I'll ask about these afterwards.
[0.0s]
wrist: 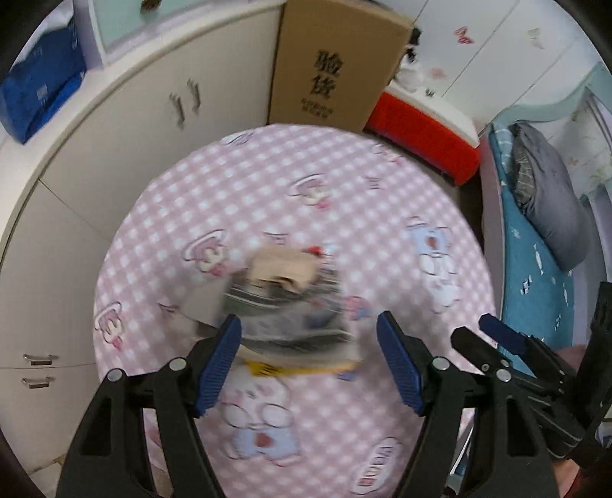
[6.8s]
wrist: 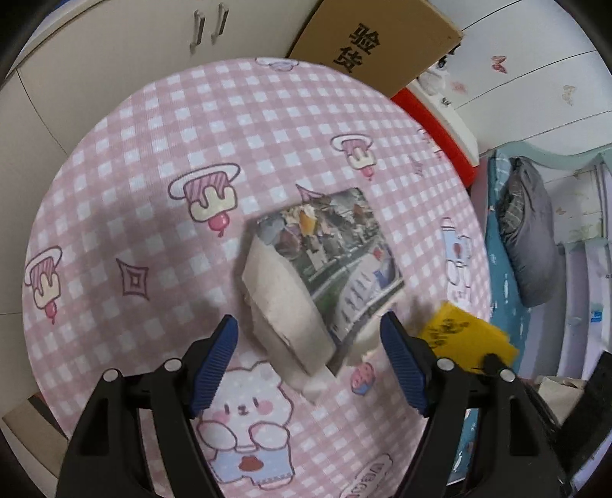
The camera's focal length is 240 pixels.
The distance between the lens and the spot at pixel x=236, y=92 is 0.17 m.
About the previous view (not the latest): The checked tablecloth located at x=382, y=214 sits 0.30 m from the camera.
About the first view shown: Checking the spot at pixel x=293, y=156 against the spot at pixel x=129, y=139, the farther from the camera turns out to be the spot at pixel x=129, y=139.
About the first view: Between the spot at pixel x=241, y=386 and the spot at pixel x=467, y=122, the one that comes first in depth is the spot at pixel x=241, y=386.
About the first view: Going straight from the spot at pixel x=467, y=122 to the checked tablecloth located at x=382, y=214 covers 1.46 m.
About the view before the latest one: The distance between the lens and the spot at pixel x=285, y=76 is 0.78 m.
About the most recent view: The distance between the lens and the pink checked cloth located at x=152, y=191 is 0.13 m.
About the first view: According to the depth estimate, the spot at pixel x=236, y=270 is 0.24 m from the camera.
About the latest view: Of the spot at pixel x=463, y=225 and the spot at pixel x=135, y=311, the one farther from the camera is the spot at pixel x=463, y=225.
